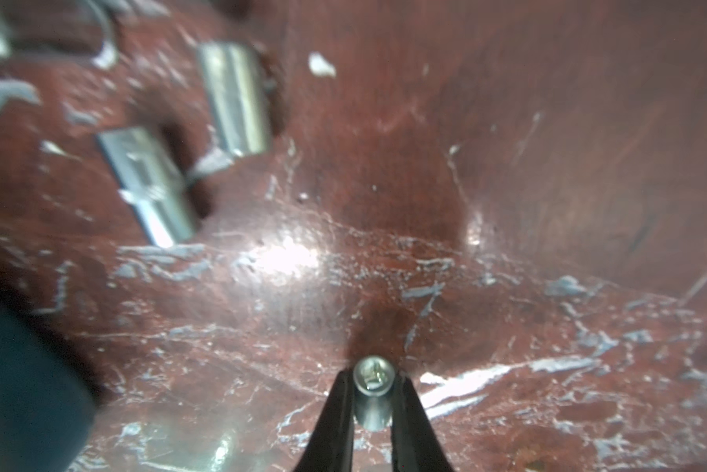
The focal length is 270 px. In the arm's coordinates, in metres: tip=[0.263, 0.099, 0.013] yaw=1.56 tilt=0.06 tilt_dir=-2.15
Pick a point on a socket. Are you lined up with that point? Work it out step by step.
Socket: at (372, 393)
Where the gripper would land: (372, 383)
Error right in the image ≈ 0.000 m
Error up in the image ≈ 0.003 m
Image right, in the arm's axes = (cos(yaw), sin(yaw)) = (cos(1.56), sin(1.56)) = (0.011, 1.000)
Image up, in the arm's axes = (-sin(yaw), cos(yaw)) = (-1.000, 0.011)
Move = error right · image right + error up · image up = 0.000 · (0.011, 1.000) + 0.003 · (-1.000, 0.011) = (-0.003, 0.000) m
Target = tip + move = (0.263, 0.099) + (-0.003, 0.000) = (0.260, 0.099) m
Distance to move = √((-0.003)² + 0.000²) = 0.003 m
Lined up (within 0.02 m)? 0.003 < 0.02, so yes
